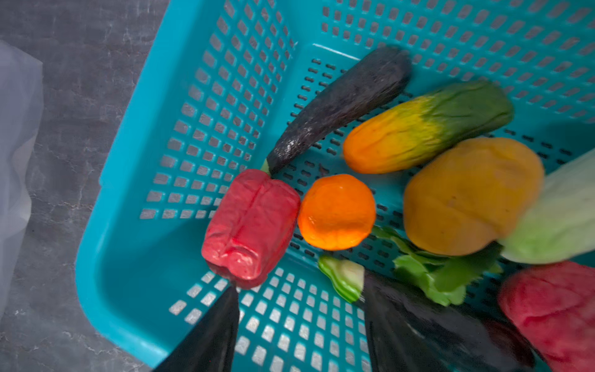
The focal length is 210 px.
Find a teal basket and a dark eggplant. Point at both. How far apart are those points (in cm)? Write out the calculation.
Teal basket: at (242, 59), depth ≈ 15.2 cm
Dark eggplant: at (379, 76), depth ≈ 16.9 cm
Offset across the image ≈ 10.6 cm
Depth offset = 16.9 - 15.2 = 1.7 cm
Total distance = sqrt(offset across the image^2 + depth offset^2) = sqrt(10.6^2 + 1.7^2) = 10.7 cm
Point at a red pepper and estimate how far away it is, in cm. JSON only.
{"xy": [251, 228], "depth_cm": 13.3}
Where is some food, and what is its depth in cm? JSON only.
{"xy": [463, 110], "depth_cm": 15.0}
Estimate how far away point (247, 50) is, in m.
0.154
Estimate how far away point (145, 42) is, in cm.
23.5
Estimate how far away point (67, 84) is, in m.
0.245
